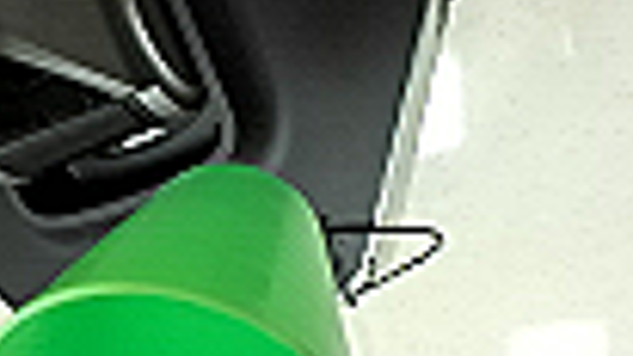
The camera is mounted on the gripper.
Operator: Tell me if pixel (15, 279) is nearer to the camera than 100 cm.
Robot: yes
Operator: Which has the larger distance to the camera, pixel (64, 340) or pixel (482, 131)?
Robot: pixel (482, 131)
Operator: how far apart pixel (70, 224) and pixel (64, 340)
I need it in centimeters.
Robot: 31.2
